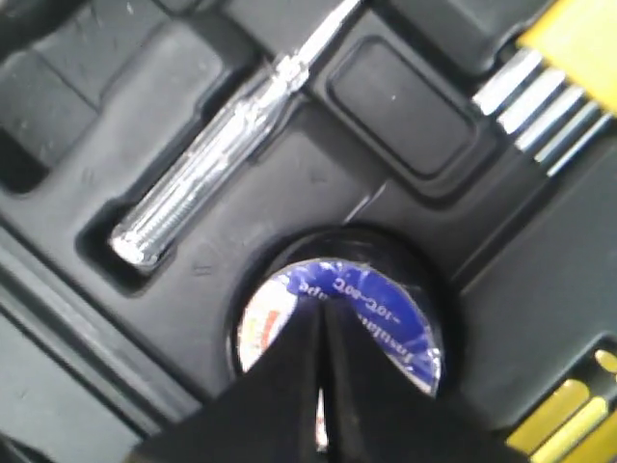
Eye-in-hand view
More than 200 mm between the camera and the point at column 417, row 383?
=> nope
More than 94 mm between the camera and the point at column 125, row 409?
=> yep
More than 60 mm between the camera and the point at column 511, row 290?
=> yep
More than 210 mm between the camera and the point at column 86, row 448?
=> nope
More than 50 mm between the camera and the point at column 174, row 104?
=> yep
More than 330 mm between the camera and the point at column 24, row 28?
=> nope
